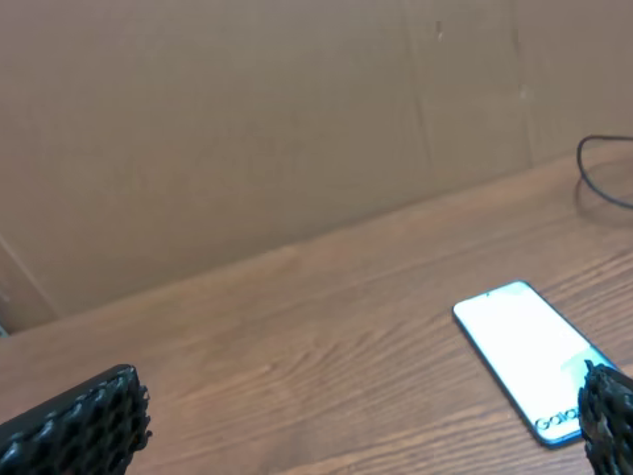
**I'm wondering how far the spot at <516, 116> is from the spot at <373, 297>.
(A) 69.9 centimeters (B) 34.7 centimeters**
(B)

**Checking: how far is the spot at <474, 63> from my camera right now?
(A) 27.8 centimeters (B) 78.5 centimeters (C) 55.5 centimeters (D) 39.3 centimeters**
(C)

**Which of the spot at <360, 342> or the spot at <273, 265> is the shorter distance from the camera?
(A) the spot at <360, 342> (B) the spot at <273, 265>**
(A)

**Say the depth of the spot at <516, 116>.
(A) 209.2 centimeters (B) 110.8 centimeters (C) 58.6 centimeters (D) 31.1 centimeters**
(C)

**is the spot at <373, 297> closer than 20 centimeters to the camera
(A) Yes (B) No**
(B)

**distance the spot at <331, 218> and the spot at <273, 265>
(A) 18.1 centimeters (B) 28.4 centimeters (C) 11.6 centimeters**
(C)

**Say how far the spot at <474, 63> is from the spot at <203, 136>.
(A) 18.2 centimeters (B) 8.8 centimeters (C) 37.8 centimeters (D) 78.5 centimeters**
(C)

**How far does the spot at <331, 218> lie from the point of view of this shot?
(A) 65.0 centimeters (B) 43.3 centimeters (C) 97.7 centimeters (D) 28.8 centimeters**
(A)

